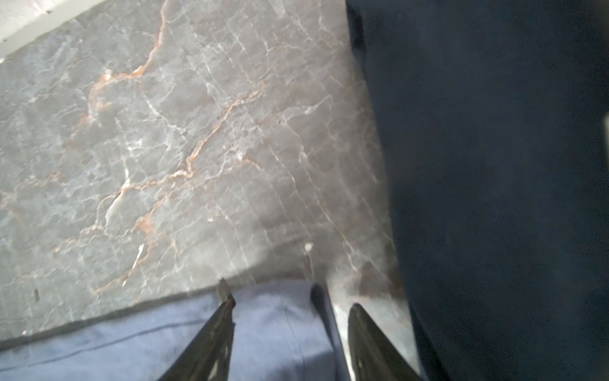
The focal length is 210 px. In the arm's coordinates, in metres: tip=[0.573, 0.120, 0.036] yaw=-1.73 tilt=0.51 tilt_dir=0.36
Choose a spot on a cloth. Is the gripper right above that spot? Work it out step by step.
Cloth: at (286, 344)
Where the gripper would land: (299, 294)
Offset right in the image ≈ -0.008 m
Offset up in the image ≈ -0.027 m
Image right, in the arm's axes = (cos(yaw), sin(yaw)) = (cos(-1.73), sin(-1.73)) = (-0.159, -0.987)
Image up, in the arm's axes = (-sin(yaw), cos(yaw)) = (0.987, -0.159)
Move = offset right × image right + offset up × image up = -0.008 × (-0.159, -0.987) + (-0.027) × (0.987, -0.159) = (-0.025, 0.012) m
New position = tip + move = (0.573, 0.120) + (-0.025, 0.012) = (0.548, 0.132) m
Distance to move = √((-0.025)² + 0.012²) = 0.028 m
Lined up (within 0.02 m)? 0.028 ≥ 0.02, so no
